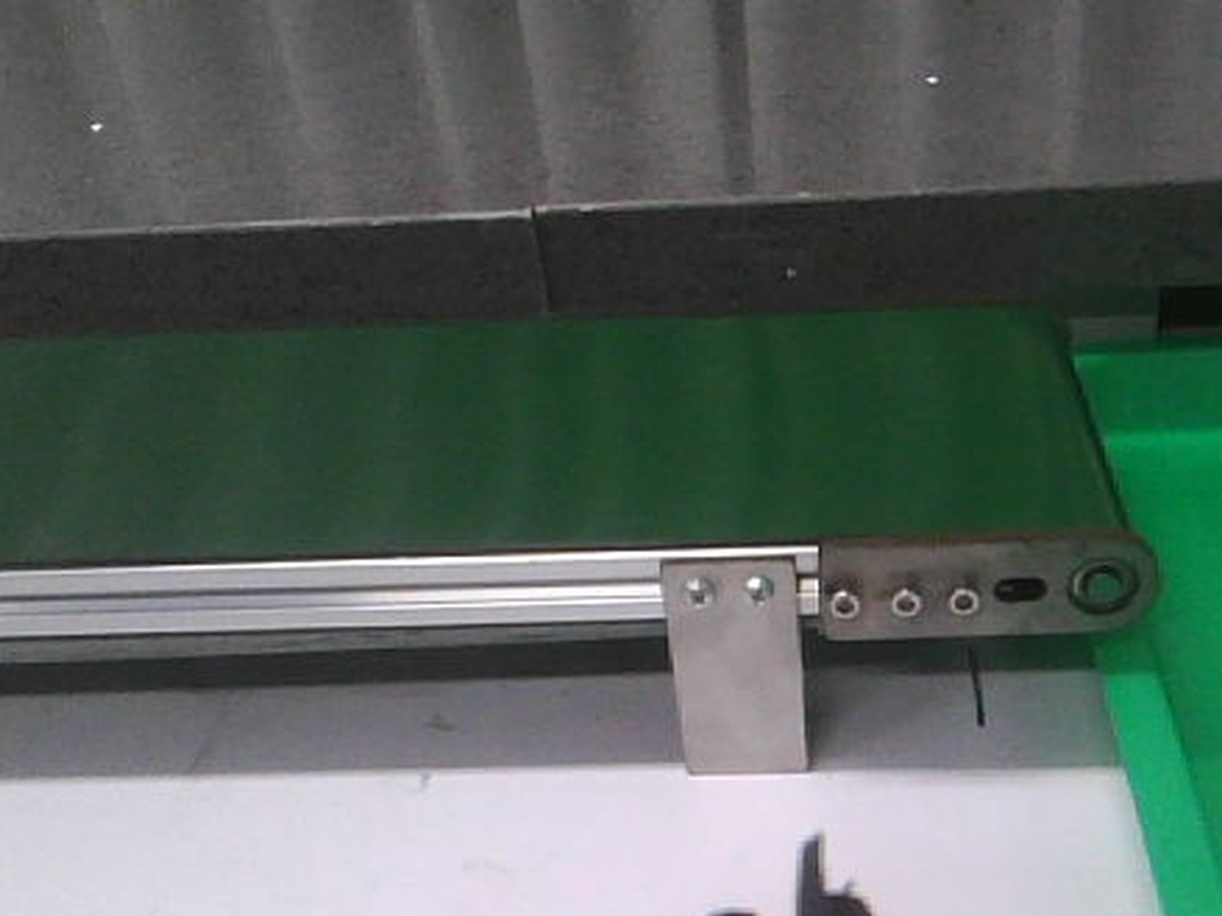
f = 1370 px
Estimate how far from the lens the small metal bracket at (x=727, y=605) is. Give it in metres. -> 0.338 metres
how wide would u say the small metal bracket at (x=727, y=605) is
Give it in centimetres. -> 3.2 centimetres
